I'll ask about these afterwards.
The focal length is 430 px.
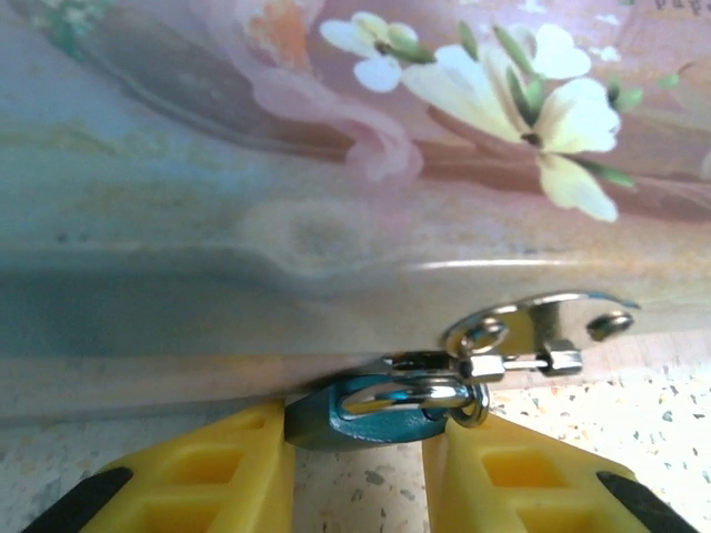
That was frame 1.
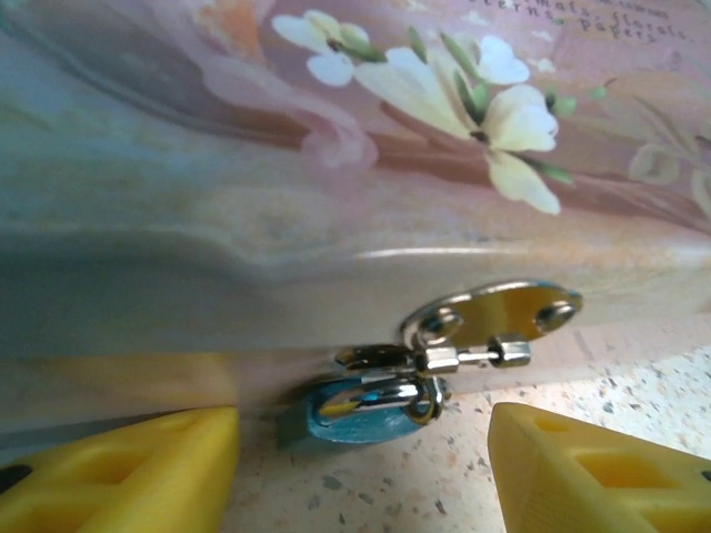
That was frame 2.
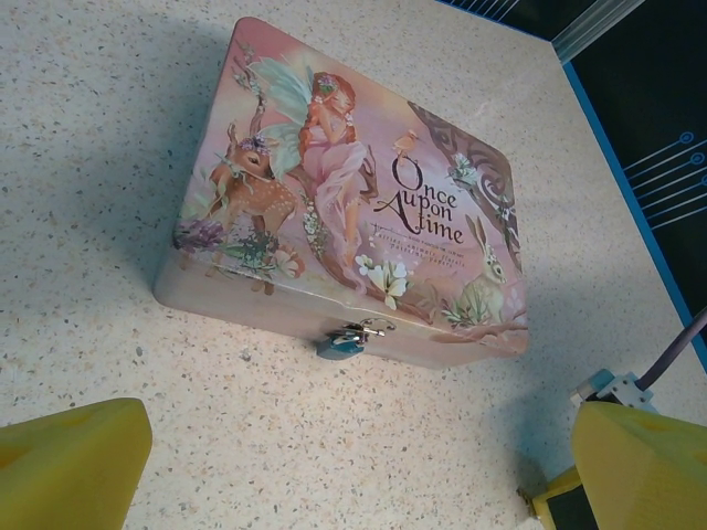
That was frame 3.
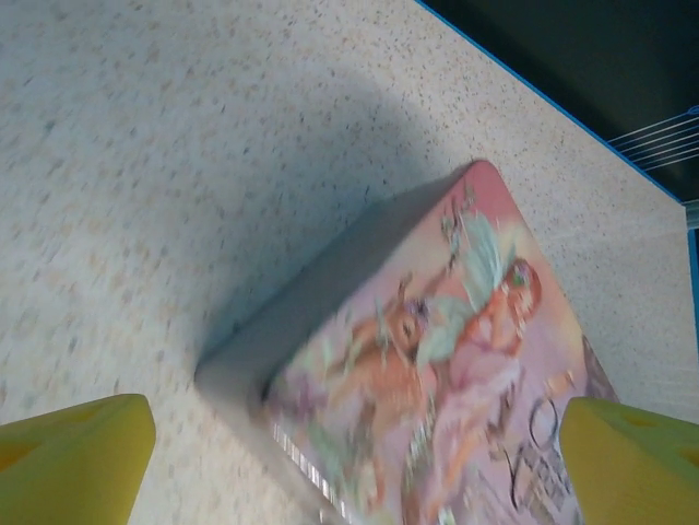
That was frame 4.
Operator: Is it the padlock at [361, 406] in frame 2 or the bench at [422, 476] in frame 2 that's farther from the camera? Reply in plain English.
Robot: The bench is the more distant one.
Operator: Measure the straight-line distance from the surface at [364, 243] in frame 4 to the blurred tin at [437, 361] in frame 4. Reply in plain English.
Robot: It's about 7.2 cm.
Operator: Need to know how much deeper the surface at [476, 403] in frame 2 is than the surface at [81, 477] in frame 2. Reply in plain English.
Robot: 6.2 cm more distance.
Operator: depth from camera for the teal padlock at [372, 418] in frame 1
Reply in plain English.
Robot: Maybe 7.7 cm.
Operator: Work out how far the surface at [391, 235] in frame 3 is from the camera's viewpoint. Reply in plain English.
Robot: Around 27.1 cm.
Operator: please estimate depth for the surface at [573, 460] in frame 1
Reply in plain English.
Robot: 6.6 cm.
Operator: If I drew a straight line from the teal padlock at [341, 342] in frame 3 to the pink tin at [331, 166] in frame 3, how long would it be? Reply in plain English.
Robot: It comes to 11.1 cm.
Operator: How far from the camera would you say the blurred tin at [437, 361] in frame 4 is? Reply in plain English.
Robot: Roughly 18.5 cm from the viewpoint.
